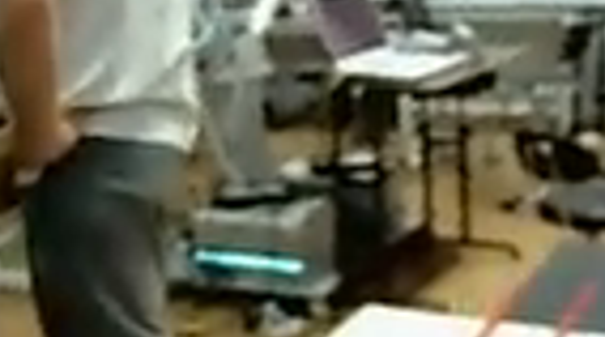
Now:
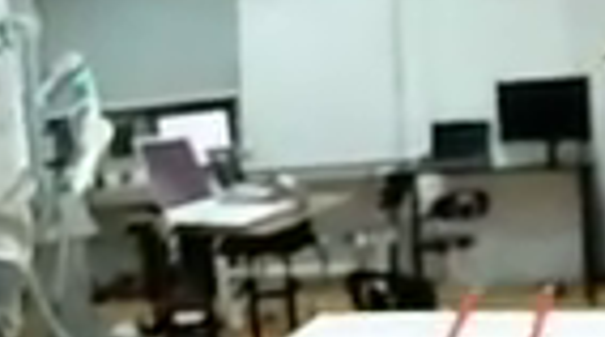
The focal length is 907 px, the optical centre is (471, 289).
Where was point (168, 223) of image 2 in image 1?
[339, 73]
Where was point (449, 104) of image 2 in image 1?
out of view
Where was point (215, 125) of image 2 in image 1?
out of view
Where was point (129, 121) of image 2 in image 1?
out of view
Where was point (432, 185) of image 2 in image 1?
out of view
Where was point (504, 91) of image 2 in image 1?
out of view
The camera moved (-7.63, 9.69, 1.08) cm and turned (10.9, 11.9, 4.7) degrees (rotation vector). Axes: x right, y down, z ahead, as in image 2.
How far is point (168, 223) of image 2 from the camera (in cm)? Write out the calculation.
Same point in image 1: (339, 73)
Lens distortion: too large to triangulate
Depth: about 236.2 cm
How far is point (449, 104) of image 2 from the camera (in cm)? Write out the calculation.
Same point in image 1: out of view, so can't triangulate
Depth: about 524.7 cm
